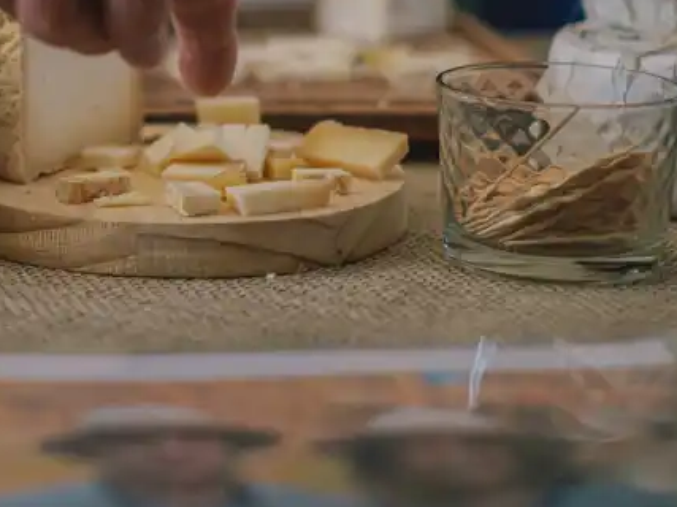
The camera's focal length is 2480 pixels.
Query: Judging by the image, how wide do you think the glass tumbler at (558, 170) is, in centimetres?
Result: It measures about 9 centimetres.
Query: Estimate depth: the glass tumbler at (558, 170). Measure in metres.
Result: The depth is 0.91 metres.
